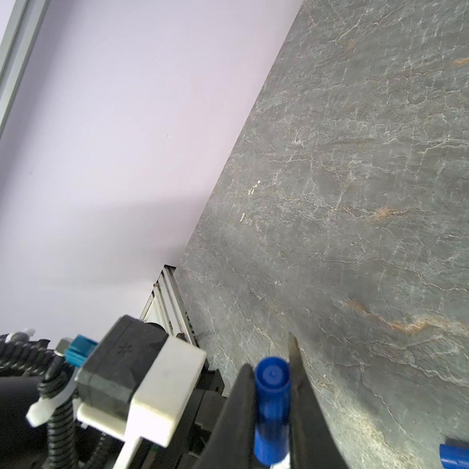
whats the distance to the blue cap at x=272, y=369 from the gripper fingers Answer: 0.4 inches
